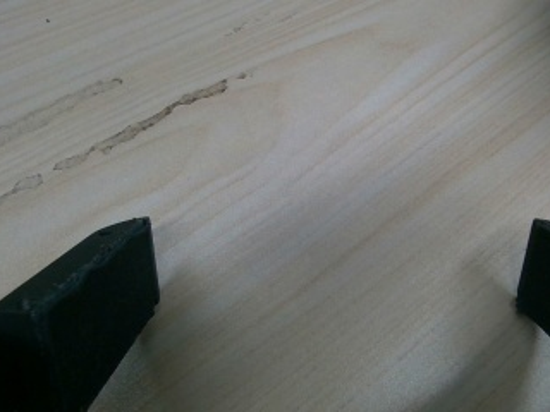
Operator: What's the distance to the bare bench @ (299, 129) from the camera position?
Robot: 125 millimeters.
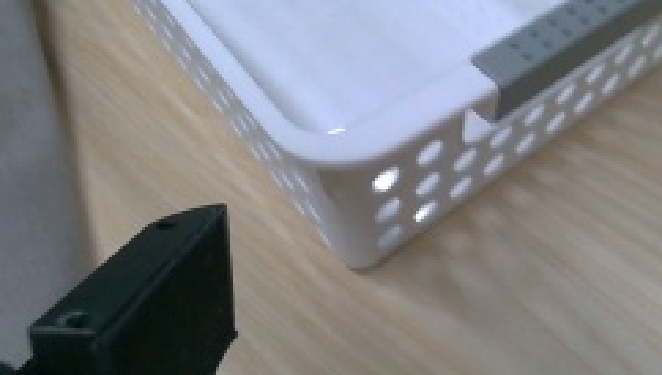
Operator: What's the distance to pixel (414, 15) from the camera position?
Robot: 253 millimeters.
